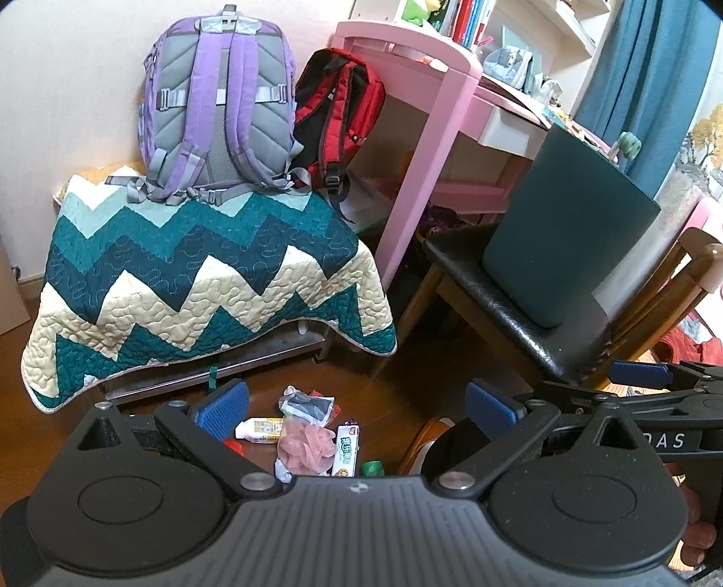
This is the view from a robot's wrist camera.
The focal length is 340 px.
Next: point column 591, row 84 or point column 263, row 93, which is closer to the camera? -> Point column 263, row 93.
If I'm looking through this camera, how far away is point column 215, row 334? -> 53.9 cm.
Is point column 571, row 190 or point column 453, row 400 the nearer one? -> Point column 571, row 190.
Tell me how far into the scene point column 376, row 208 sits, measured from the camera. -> 96.8 cm.
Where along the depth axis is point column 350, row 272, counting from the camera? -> 64.7 cm.
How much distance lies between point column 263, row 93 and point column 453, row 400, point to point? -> 90.1 cm.
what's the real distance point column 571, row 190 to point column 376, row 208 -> 63.7 cm.
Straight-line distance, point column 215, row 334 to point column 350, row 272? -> 27.5 cm.
